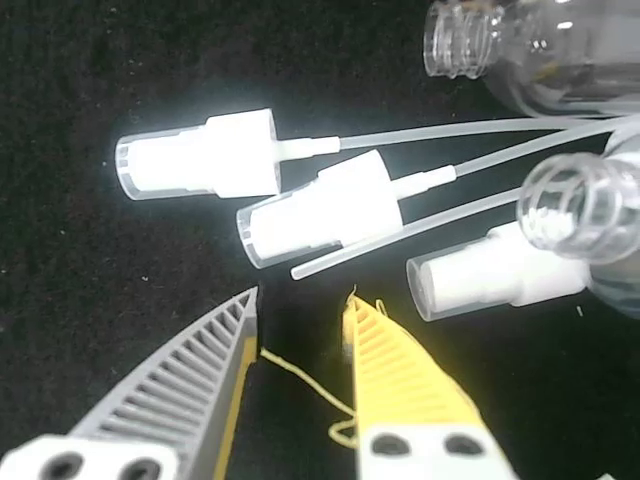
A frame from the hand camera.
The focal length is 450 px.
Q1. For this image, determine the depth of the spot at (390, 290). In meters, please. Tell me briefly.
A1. Seen from the camera, the spot at (390, 290) lies at a depth of 0.136 m.

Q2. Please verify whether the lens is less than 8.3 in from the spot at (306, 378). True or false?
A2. True.

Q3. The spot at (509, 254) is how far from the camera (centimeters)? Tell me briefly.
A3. The camera is separated from the spot at (509, 254) by 11.5 cm.

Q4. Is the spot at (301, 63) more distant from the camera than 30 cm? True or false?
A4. False.

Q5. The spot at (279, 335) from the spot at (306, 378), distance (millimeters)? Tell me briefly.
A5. The straight-line distance between the spot at (279, 335) and the spot at (306, 378) is 15 mm.

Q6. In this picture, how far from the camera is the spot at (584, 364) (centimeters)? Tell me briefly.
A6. The z-distance from the camera to the spot at (584, 364) is 13.3 cm.

